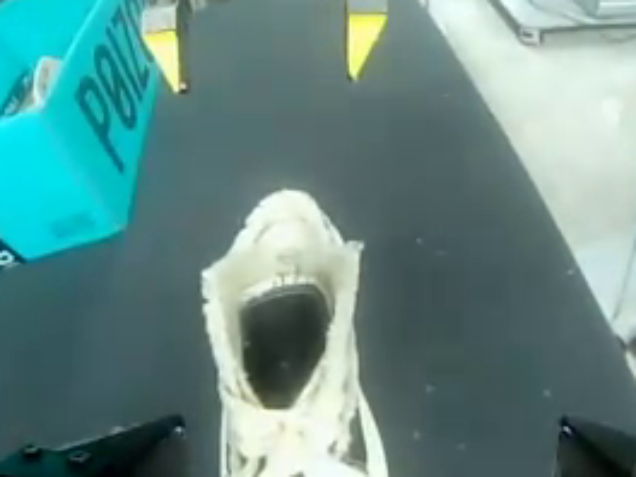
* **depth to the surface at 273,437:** 9.3 in.
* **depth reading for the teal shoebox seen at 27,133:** 13.6 in.
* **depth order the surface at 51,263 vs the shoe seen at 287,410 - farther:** The surface at 51,263.
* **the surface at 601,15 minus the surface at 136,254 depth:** 43.9 in.
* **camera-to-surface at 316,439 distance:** 9.3 in.
